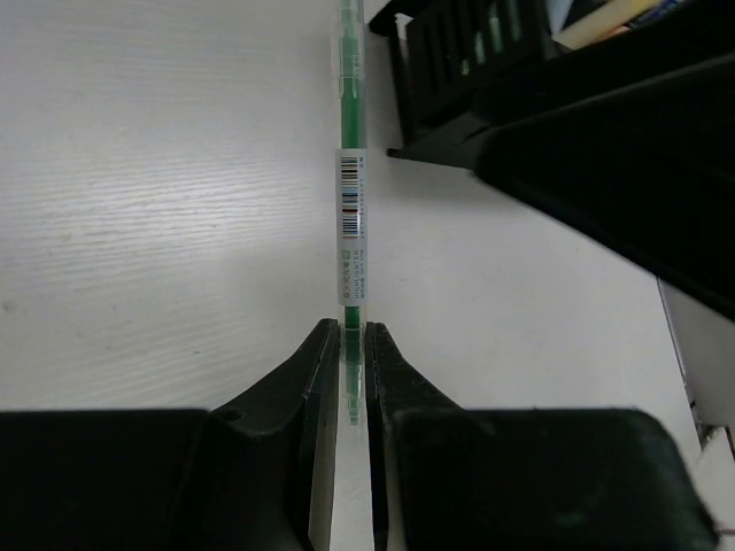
* **the pale green pen depth along approach from the gripper tips:** 4.8 centimetres
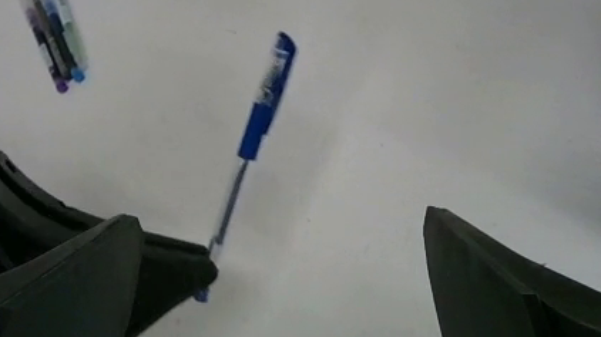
* **the blue pen at [275, 87] depth along approach from the gripper tips:** 19.9 centimetres
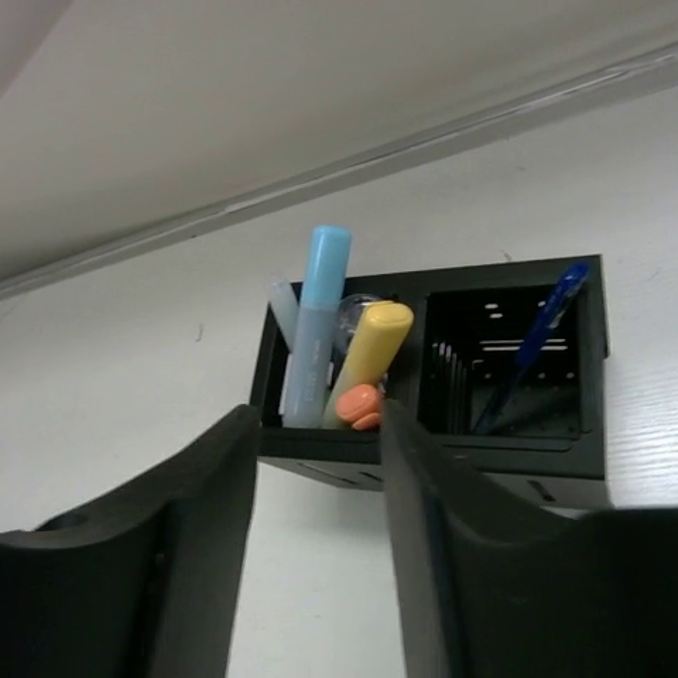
* **the black organizer box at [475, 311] depth along approach from the gripper tips:** 12.8 centimetres
